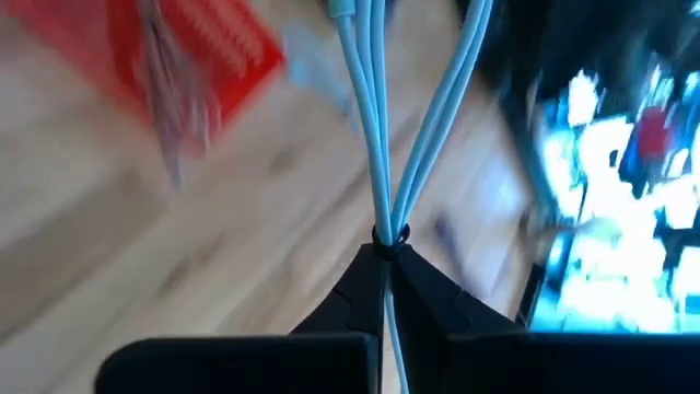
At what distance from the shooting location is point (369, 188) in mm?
402

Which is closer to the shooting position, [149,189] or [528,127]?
[149,189]

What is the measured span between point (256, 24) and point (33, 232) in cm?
20.0

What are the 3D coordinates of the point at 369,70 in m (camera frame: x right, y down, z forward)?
(0.003, -0.034, 0.094)

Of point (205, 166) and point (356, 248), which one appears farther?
point (356, 248)

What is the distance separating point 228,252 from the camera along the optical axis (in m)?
0.28

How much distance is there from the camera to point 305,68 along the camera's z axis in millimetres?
351

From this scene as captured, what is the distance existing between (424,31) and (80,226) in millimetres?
472

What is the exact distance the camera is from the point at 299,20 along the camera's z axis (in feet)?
1.16

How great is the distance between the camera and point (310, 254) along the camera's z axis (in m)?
0.34

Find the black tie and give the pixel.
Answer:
[389, 250]

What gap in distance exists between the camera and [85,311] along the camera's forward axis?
220 mm

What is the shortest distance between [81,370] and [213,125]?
17.2 centimetres

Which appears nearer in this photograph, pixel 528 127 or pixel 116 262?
pixel 116 262

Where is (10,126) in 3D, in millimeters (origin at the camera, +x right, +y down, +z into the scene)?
(-201, -42, 204)

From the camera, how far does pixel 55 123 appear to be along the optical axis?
21.7cm

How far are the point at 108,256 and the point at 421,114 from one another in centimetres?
38.7

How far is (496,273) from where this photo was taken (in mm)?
586
